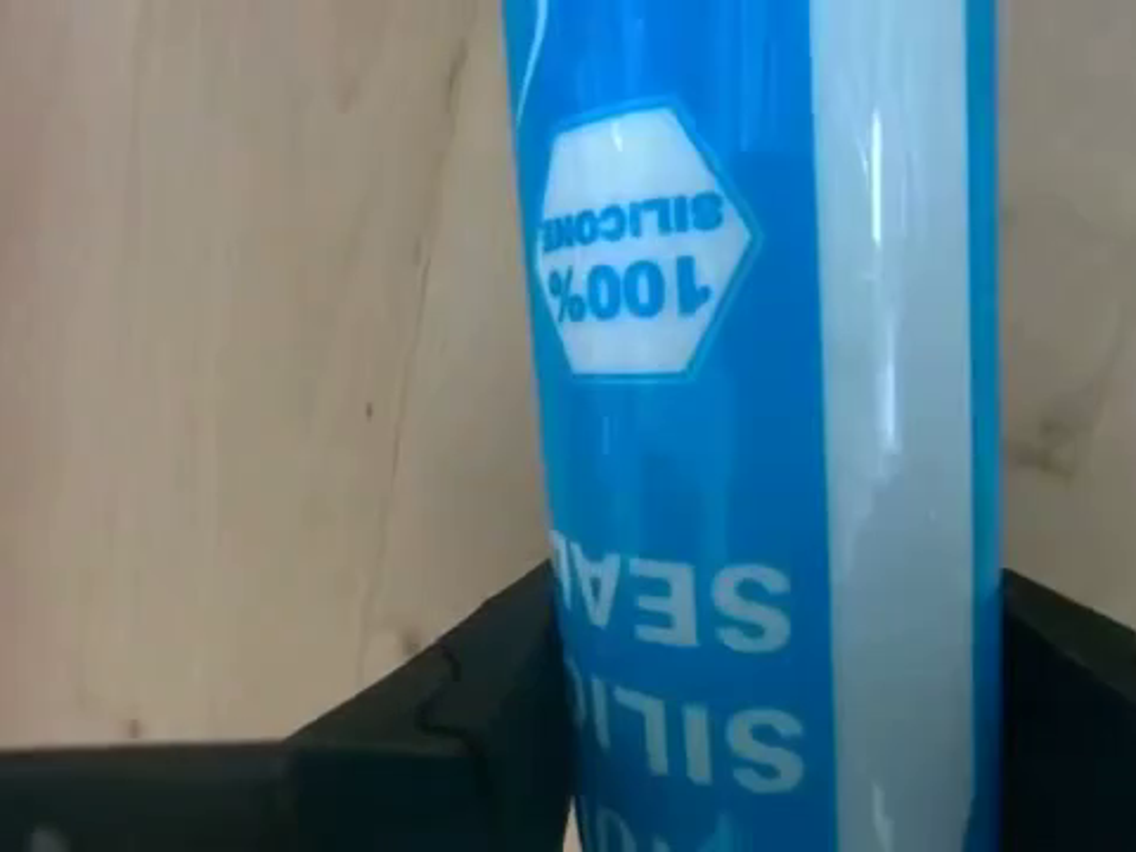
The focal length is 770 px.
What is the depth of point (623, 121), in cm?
6.6
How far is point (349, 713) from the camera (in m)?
0.06
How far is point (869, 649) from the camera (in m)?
0.07
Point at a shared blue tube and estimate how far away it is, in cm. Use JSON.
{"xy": [758, 150], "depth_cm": 6.3}
